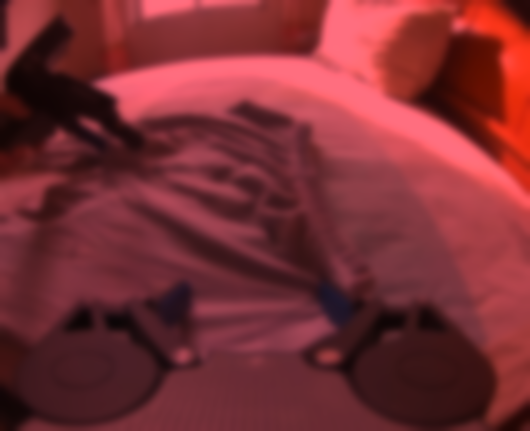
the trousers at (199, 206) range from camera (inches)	8.3
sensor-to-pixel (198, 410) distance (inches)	1.5
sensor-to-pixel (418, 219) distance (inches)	7.6
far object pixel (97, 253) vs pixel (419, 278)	pixel (97, 253)
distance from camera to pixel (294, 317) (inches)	5.6
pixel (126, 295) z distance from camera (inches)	5.9
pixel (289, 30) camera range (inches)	67.3
